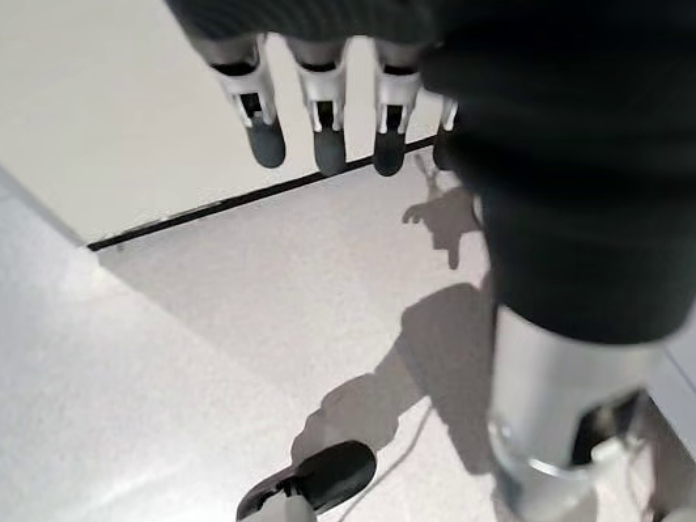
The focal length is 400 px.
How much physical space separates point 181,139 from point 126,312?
274 mm

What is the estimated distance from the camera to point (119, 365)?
0.590 metres

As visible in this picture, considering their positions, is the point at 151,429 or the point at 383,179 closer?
the point at 151,429

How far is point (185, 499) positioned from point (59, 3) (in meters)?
0.560

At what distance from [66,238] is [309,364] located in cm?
45.1

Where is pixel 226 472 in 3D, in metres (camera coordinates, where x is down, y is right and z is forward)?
(0.287, -0.164, 0.526)

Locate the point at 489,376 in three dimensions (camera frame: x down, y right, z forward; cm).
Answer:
(17.8, 22.0, 60.4)

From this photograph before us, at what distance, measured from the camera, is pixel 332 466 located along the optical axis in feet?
1.630

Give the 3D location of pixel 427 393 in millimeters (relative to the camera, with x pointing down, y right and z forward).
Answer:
(199, 120, 586)

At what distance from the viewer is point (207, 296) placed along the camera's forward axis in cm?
64.6

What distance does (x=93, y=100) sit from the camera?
489mm

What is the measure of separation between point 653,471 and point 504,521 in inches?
9.29

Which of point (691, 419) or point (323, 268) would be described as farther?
point (323, 268)

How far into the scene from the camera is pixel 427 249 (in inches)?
27.55

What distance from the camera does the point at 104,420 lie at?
0.555 meters

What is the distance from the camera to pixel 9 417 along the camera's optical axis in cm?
55.3

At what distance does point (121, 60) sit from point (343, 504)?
591mm

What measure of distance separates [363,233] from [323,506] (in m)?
0.428

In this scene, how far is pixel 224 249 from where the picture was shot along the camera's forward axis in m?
0.686

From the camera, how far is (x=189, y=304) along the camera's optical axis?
2.096 ft
